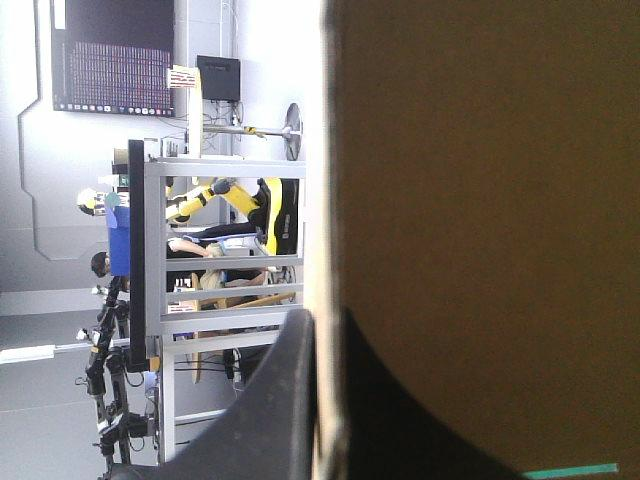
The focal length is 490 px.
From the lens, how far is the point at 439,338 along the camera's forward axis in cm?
12.0

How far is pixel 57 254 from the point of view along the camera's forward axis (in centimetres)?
516.2

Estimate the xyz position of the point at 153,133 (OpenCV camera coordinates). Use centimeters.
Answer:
(-176.5, -88.9, 538.4)

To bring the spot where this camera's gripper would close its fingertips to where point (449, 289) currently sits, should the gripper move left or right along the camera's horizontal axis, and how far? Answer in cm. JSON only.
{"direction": "right", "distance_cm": 3.1}

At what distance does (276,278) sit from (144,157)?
2265 mm

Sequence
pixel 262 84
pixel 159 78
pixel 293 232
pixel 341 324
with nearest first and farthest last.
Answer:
pixel 341 324 → pixel 293 232 → pixel 262 84 → pixel 159 78

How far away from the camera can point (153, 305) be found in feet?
5.431

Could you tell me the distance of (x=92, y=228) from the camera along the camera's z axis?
5.244m

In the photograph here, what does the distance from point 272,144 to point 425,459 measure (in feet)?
13.676

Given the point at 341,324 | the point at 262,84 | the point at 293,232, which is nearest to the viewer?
the point at 341,324

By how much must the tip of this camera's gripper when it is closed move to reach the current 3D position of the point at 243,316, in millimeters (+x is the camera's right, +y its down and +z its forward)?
(-268, 340, 1694)

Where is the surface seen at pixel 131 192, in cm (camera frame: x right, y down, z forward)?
(-58.4, -7.2, 157.0)

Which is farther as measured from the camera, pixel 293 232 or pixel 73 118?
pixel 73 118

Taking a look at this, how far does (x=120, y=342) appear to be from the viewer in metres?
1.899

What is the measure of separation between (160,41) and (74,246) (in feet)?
7.736

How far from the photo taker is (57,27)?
5.040 meters

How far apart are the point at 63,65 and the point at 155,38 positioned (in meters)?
0.959

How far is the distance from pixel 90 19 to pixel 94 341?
14.572 feet

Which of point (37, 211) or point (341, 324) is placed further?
point (37, 211)

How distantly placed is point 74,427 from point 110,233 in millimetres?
2480

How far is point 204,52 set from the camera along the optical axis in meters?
5.481

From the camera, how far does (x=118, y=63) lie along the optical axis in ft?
17.137

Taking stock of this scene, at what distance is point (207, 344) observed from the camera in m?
1.818

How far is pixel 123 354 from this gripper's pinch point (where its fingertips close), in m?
1.877

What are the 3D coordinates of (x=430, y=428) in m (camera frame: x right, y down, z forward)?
(0.016, 0.030, 0.069)

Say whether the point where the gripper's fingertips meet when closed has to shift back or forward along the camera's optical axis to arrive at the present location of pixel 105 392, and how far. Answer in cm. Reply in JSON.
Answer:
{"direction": "forward", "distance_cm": 166.4}

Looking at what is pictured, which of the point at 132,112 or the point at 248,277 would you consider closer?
the point at 248,277
